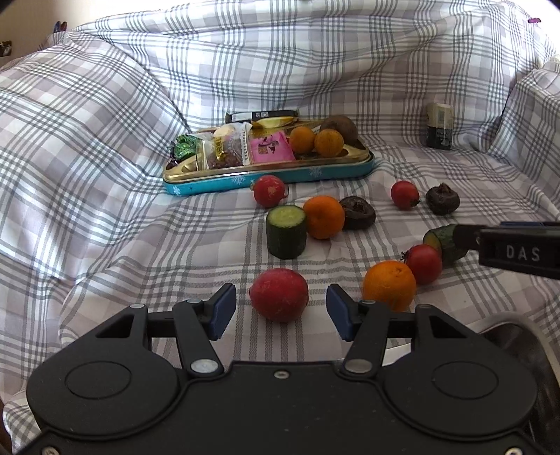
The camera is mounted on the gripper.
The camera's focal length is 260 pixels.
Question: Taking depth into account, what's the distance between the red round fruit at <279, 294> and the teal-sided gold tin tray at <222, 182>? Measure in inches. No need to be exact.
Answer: About 8 inches

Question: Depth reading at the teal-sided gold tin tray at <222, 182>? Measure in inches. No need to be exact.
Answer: About 13 inches

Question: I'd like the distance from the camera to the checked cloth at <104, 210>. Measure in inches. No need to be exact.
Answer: About 11 inches

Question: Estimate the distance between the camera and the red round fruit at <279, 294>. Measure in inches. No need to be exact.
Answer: About 7 inches

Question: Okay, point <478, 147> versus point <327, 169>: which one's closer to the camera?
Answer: Point <327, 169>

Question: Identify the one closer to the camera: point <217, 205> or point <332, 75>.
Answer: Point <217, 205>

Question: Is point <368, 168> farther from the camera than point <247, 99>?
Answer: No

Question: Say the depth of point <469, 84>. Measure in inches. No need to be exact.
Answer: About 14 inches

